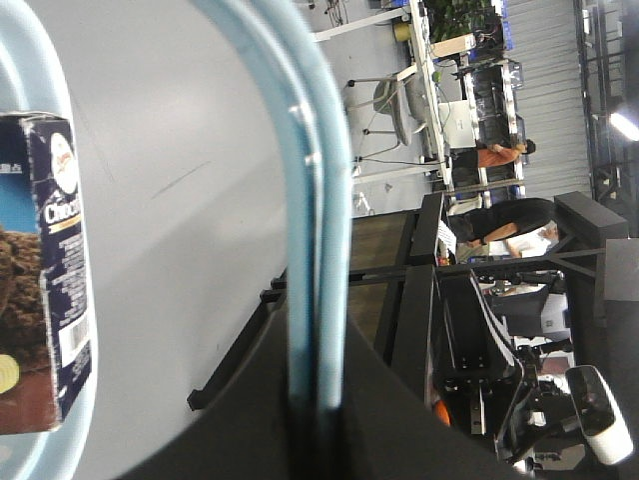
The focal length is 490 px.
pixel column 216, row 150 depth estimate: 1.95m
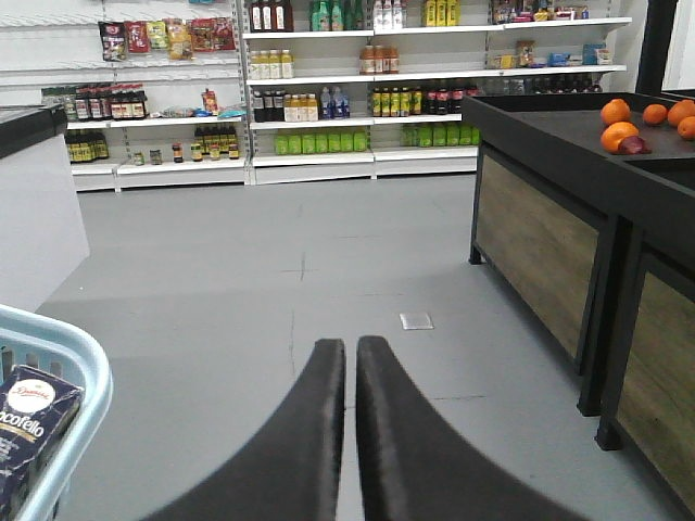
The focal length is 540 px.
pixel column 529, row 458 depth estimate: 1.39m
